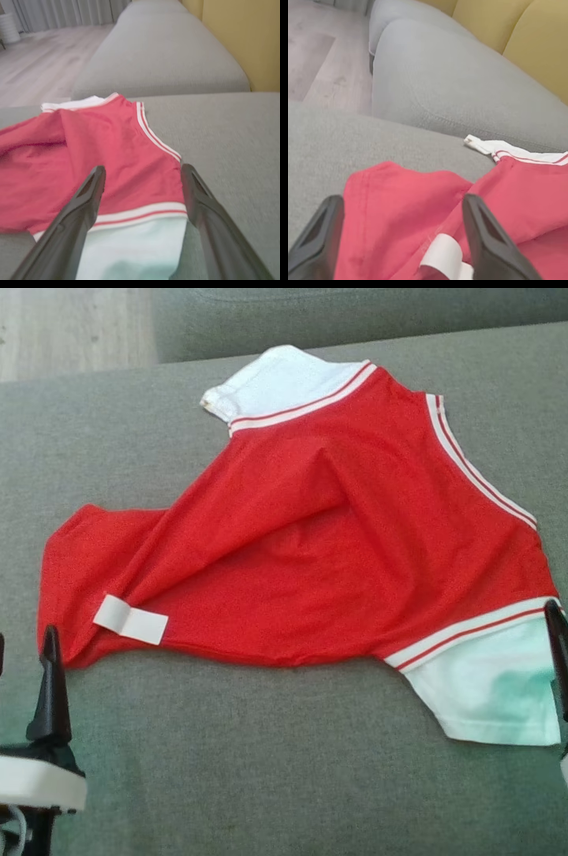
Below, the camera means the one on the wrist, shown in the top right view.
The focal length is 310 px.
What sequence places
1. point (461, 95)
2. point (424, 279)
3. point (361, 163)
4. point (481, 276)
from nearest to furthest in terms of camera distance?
point (481, 276) → point (424, 279) → point (361, 163) → point (461, 95)

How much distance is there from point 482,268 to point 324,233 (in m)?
0.04

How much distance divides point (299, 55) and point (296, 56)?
3.4cm

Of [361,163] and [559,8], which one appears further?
[559,8]

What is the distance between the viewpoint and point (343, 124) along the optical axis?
0.34 metres

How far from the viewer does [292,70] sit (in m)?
1.42

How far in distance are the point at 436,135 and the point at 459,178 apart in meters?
0.15

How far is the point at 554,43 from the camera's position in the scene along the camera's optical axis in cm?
126.0

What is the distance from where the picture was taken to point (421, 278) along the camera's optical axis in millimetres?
157

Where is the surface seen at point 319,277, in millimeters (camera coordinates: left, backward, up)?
(28, -74, -36)

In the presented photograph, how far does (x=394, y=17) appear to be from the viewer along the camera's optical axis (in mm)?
1591

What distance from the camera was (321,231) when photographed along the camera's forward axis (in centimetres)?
8.2

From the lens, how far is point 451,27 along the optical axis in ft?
5.63

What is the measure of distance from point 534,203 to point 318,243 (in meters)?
0.21

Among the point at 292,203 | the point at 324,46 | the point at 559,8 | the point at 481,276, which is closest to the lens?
the point at 481,276

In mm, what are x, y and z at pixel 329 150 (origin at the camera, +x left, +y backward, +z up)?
(89, -272, -10)

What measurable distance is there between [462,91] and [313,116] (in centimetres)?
40.5

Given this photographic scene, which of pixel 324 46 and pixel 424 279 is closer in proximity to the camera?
pixel 424 279

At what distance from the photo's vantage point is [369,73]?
175.4 centimetres

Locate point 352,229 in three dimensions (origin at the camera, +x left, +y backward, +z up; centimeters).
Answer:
(4.5, -17.5, -5.4)

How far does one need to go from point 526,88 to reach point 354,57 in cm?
131.9

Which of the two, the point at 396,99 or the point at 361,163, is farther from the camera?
the point at 396,99

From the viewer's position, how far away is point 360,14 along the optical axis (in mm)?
3406
